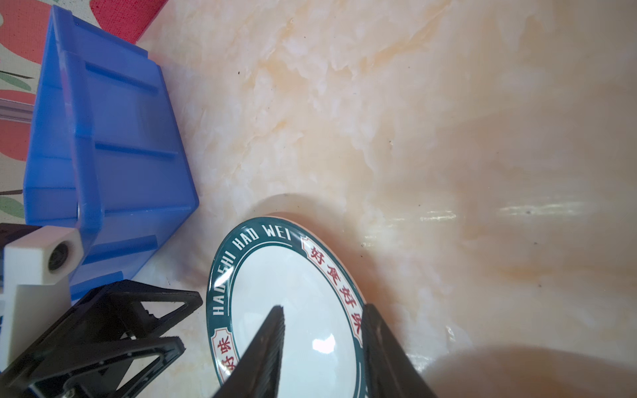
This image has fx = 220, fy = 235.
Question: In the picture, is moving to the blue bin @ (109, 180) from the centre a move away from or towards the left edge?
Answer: towards

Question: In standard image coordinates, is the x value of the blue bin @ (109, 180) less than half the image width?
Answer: yes

